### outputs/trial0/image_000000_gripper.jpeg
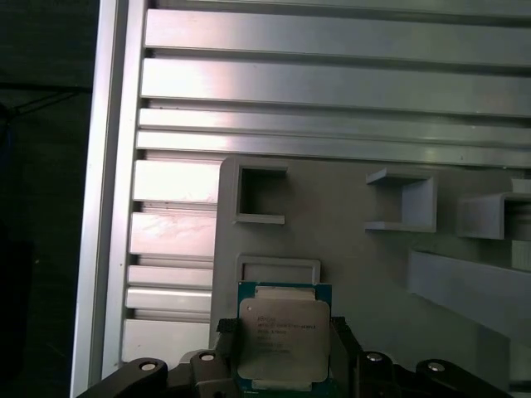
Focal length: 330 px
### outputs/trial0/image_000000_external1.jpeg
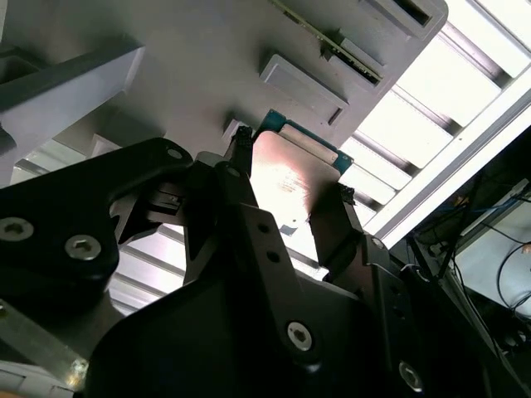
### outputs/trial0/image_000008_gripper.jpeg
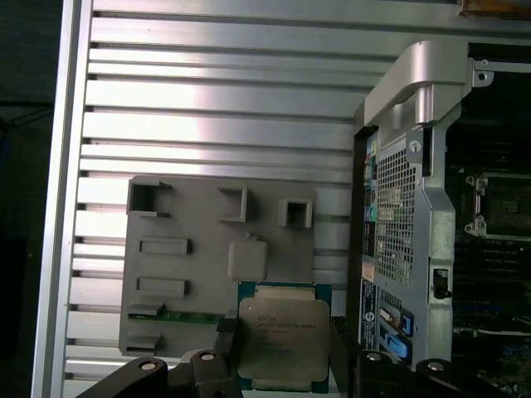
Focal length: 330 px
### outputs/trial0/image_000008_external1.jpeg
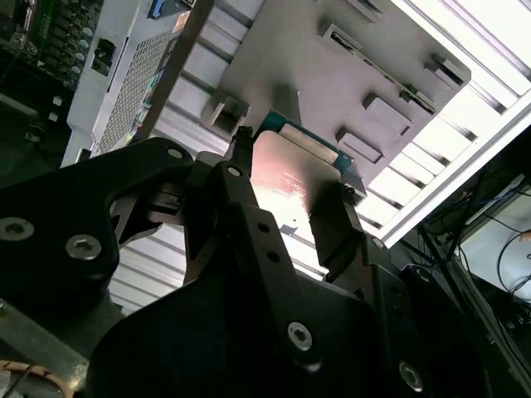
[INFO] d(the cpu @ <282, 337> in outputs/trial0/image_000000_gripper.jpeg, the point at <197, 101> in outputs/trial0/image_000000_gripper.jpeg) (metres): 0.184
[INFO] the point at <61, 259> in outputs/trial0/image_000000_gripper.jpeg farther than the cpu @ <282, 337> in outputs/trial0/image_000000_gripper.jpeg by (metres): 0.936
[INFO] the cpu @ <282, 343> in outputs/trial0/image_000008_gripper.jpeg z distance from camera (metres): 0.153
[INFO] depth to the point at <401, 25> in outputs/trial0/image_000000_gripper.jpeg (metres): 0.255
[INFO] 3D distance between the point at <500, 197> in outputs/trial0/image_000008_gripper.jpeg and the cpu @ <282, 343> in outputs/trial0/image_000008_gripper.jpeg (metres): 0.345
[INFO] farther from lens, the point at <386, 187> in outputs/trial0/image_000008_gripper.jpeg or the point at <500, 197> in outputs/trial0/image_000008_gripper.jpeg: point at <500, 197> in outputs/trial0/image_000008_gripper.jpeg
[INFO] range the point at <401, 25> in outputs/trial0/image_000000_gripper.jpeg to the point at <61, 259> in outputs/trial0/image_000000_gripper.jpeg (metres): 1.188
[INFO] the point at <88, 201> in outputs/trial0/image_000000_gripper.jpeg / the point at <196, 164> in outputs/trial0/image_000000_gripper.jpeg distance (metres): 0.086
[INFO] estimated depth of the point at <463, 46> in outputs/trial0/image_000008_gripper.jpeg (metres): 0.225
